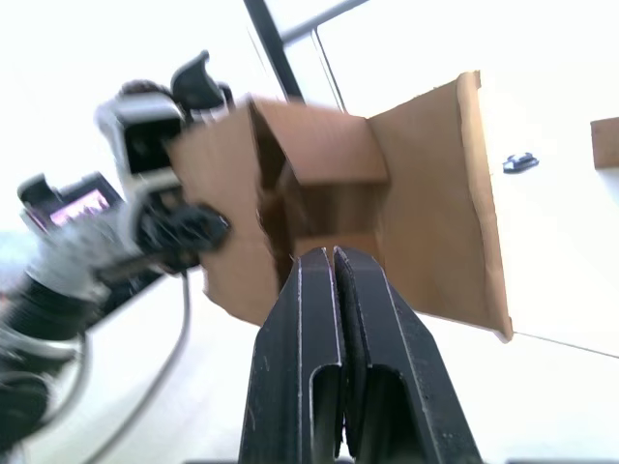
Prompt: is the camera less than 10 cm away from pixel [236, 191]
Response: No

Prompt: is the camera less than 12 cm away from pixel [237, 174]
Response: No

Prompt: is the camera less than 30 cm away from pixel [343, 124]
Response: Yes

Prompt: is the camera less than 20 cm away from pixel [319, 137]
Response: Yes

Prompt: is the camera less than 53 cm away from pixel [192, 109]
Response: Yes

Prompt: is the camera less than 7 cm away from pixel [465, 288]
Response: No

